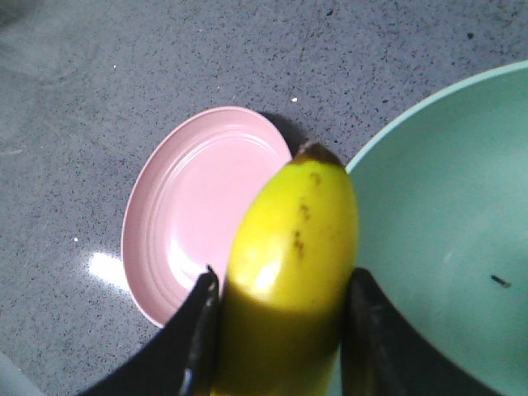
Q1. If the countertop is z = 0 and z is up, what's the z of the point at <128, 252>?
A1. 0.021 metres

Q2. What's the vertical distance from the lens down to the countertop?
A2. 0.266 metres

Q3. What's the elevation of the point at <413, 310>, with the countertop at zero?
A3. 0.019 metres

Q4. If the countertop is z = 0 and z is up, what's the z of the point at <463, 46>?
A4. 0.000 metres

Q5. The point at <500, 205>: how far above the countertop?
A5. 0.019 metres

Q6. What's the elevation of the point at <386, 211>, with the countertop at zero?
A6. 0.054 metres

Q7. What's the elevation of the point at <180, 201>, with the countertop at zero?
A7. 0.000 metres

